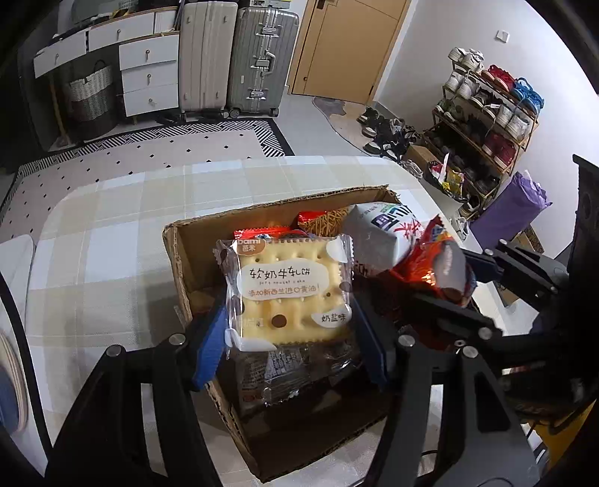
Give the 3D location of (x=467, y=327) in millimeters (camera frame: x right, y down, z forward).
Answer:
(83, 43, 80)

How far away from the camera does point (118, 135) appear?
1.156 metres

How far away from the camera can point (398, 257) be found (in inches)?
5.12

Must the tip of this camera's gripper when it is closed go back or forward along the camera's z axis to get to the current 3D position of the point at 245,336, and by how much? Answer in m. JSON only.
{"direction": "back", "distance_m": 0.022}

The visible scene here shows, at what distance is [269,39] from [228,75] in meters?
0.352

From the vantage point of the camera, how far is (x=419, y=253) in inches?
4.87

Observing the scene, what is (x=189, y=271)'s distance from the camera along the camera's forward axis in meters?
0.186

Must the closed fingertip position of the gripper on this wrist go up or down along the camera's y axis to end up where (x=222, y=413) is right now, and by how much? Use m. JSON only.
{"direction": "down", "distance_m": 0.053}

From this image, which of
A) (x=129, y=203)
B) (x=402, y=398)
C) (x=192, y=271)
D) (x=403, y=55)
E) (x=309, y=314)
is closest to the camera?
(x=402, y=398)

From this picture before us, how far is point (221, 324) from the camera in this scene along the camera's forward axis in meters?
0.096

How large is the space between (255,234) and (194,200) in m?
0.170

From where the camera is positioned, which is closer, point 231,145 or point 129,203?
point 129,203

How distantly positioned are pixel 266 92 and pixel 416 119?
148.0 cm

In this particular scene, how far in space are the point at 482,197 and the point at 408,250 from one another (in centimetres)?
166.2

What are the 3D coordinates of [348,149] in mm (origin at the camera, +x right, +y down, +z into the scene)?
(384, -615, 1513)

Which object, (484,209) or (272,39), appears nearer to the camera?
(272,39)

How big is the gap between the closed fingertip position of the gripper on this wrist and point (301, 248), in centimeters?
2.8

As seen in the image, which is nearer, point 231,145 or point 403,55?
point 231,145

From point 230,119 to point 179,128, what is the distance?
0.371m

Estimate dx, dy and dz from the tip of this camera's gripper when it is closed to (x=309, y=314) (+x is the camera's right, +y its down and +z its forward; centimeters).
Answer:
(0.8, 0.6, -1.5)

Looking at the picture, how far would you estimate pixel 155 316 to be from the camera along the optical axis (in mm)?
202

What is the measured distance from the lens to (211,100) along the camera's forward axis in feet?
4.142

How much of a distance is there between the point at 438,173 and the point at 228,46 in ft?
4.475

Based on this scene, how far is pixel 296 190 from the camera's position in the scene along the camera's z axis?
0.360 meters

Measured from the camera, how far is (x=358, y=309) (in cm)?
9.9

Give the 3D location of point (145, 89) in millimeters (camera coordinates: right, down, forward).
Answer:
(-932, -923, 1004)

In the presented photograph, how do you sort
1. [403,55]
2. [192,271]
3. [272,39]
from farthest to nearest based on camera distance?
1. [403,55]
2. [272,39]
3. [192,271]
